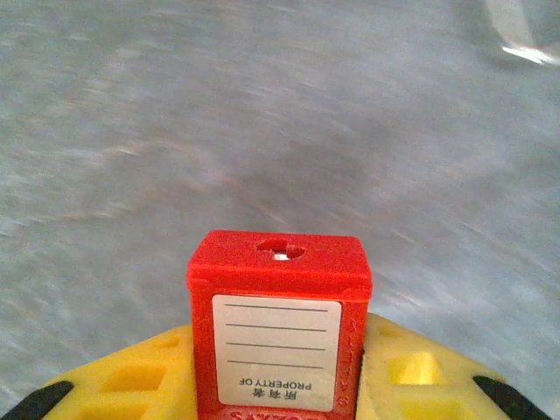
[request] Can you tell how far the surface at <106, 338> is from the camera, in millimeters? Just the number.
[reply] 154
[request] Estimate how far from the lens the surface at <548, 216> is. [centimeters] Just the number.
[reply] 12.1
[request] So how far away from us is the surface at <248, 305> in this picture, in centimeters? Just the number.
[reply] 7.1
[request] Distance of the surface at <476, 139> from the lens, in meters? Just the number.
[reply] 0.117
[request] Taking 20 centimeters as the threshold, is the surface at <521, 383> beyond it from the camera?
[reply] no
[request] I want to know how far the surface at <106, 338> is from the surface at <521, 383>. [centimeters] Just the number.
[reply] 17.7
